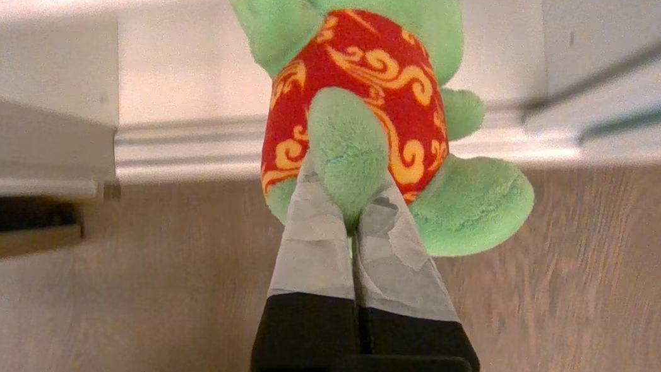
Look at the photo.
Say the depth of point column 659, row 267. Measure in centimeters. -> 74.5
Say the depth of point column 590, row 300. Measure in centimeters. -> 75.2
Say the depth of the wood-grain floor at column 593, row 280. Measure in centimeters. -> 75.3
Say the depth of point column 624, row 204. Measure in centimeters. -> 75.1
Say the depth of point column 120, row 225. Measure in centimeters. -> 83.0
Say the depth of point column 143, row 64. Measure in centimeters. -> 75.8
